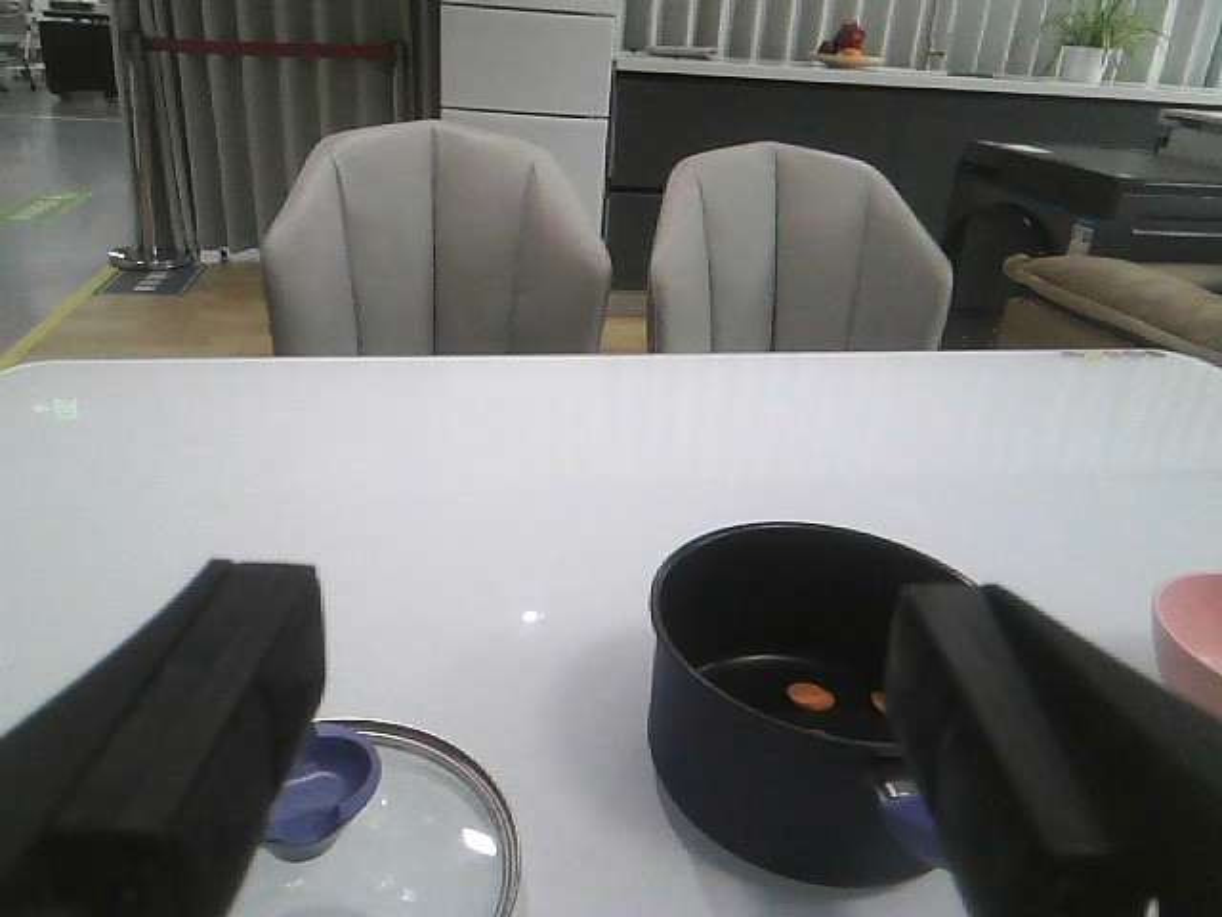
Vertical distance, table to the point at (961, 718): 28.0 centimeters
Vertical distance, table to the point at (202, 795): 27.9 centimeters
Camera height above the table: 33.7 centimeters
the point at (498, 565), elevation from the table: 0.0 centimeters
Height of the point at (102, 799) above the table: 28.2 centimeters
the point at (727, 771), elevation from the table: 4.8 centimeters
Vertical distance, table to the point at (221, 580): 28.2 centimeters
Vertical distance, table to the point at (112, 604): 0.0 centimeters
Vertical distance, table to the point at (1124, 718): 28.8 centimeters
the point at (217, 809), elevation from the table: 27.6 centimeters
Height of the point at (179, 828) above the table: 28.0 centimeters
